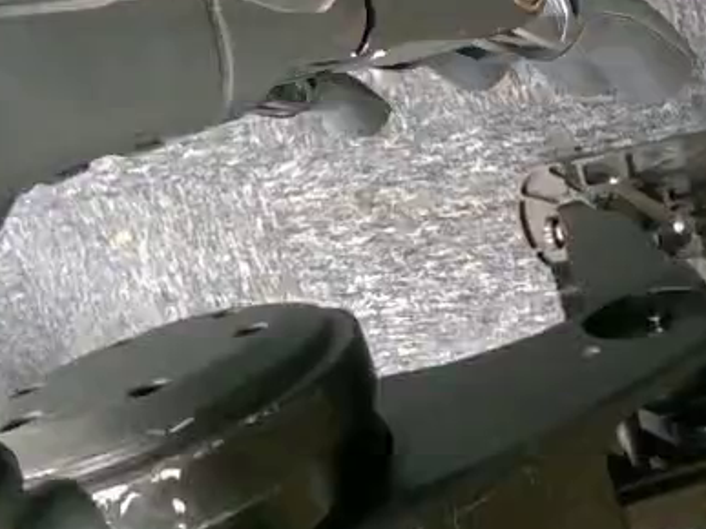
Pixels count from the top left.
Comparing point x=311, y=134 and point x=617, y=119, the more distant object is point x=311, y=134.
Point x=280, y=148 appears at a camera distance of 33.9in.
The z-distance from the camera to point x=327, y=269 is 34.7in.
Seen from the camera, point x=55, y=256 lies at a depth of 45.2in.
